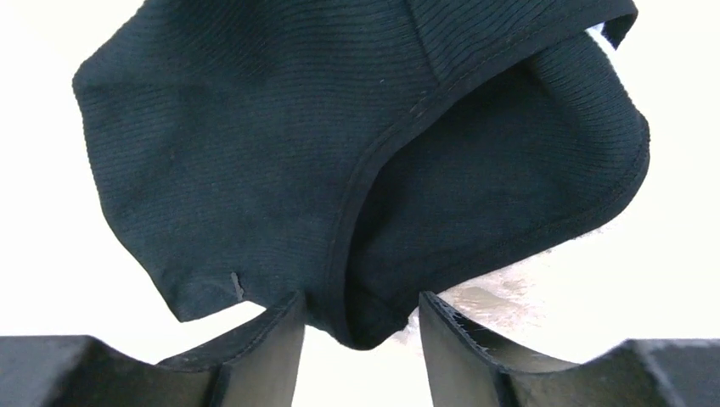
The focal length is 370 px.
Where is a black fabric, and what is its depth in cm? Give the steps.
Position in the image: (351, 148)
Edges: (94, 174), (644, 174)
Size in the image = 644 - 94 = 550 px
Physical size ≈ 17.4 cm
Depth = focal length * physical size / size in the image = 370 * 17.4 / 550 = 11.7 cm
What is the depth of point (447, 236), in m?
0.130
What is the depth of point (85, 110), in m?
0.116
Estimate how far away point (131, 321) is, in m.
0.211
